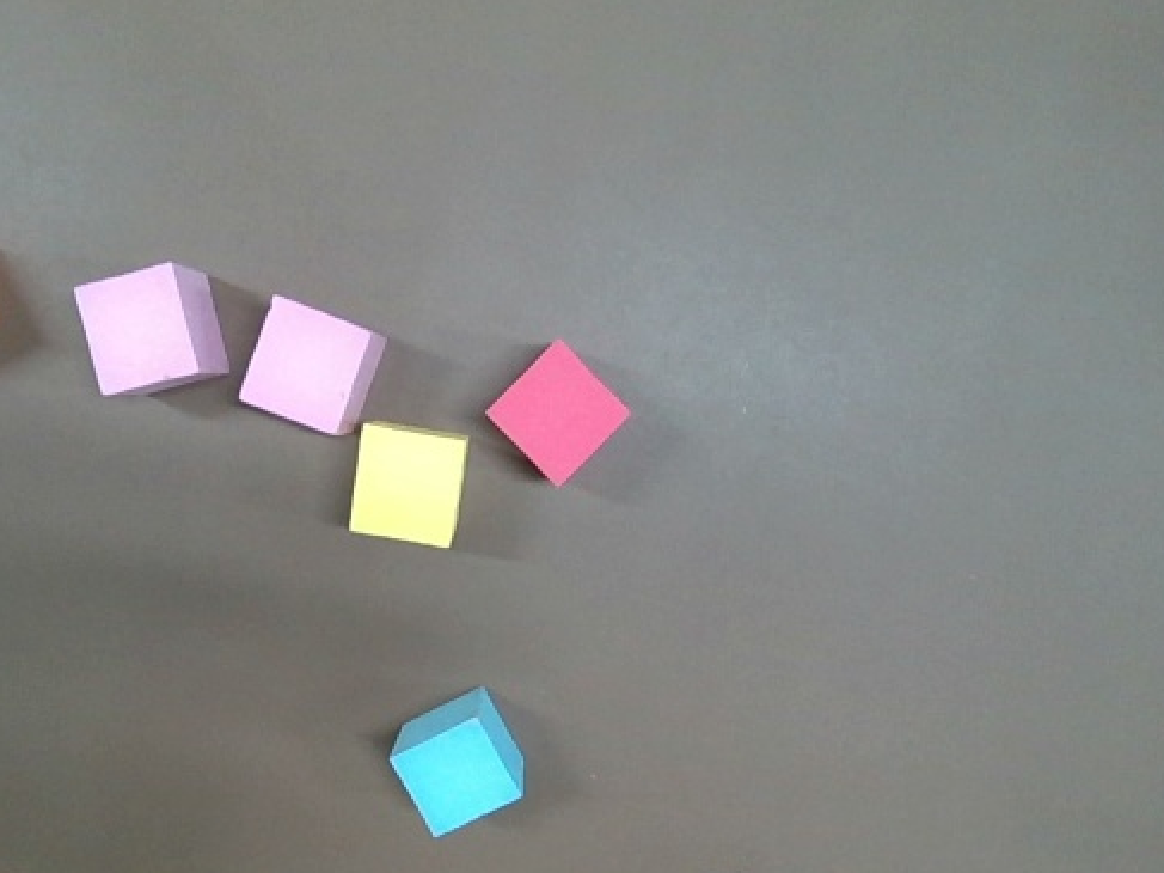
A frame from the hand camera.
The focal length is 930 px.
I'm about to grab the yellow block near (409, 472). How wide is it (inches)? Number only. 2.4
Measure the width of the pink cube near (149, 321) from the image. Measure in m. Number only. 0.075
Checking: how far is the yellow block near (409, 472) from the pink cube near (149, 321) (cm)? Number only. 17.2
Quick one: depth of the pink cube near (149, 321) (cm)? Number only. 52.8
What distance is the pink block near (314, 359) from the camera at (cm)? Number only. 52.3
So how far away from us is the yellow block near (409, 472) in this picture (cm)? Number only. 53.2
